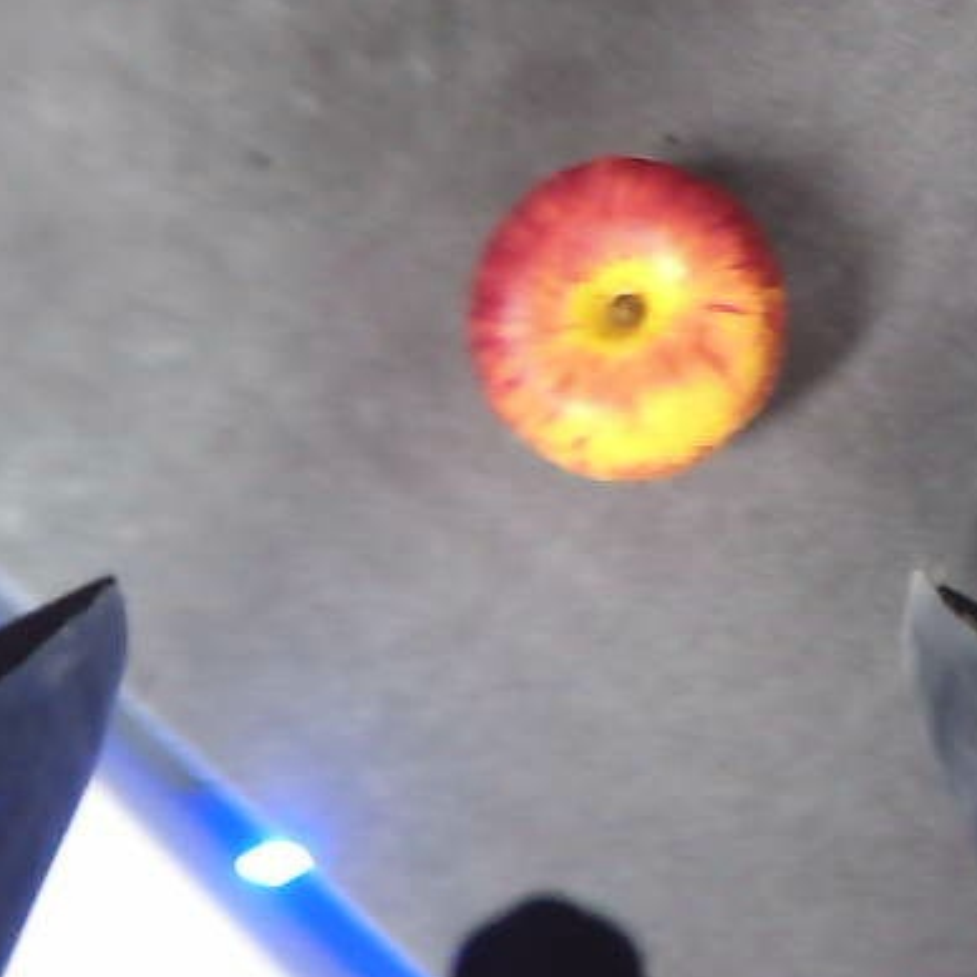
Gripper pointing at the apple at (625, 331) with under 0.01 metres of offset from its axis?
no
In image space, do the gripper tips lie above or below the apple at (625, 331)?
below
